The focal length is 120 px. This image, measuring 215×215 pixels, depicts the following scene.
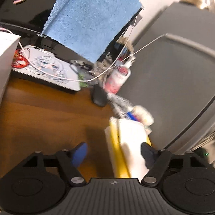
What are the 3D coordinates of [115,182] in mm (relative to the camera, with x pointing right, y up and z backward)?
(4, -40, -58)

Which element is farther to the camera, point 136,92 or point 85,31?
point 136,92

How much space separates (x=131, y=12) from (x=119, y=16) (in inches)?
2.54

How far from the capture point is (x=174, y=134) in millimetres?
380

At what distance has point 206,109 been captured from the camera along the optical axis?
0.307m

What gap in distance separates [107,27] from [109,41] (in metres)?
0.067

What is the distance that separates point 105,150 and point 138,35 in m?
0.675

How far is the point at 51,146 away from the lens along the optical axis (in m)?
0.187

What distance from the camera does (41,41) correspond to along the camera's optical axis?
42.6 cm

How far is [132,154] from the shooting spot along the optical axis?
0.149 m

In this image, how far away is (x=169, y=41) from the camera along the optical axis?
44.2cm

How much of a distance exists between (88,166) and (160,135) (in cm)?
32.1

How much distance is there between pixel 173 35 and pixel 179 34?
0.104 feet

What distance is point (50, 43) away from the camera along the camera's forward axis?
1.460 feet

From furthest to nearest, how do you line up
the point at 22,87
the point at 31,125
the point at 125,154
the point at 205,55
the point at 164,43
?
the point at 164,43, the point at 205,55, the point at 22,87, the point at 31,125, the point at 125,154

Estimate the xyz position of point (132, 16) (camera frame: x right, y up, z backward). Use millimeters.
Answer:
(103, 404, -431)

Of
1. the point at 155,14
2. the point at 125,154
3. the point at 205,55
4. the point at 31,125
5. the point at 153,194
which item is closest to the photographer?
the point at 153,194

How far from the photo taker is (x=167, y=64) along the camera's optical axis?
444 millimetres

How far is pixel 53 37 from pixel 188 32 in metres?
0.545

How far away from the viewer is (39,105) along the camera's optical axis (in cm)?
24.4

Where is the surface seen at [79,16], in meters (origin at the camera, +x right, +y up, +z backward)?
(-0.107, 0.328, -0.347)

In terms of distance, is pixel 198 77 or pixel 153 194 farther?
pixel 198 77

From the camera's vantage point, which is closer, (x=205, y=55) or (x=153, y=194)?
(x=153, y=194)
